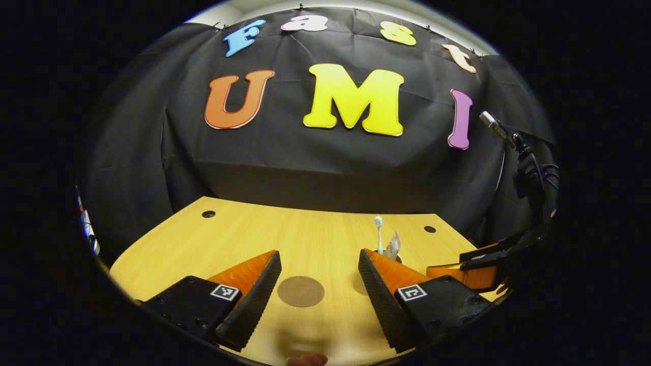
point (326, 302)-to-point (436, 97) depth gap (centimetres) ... 21.2
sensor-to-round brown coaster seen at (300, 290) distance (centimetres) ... 23.8
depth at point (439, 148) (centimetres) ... 48.7
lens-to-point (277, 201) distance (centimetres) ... 55.6
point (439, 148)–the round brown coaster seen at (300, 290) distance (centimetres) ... 66.6
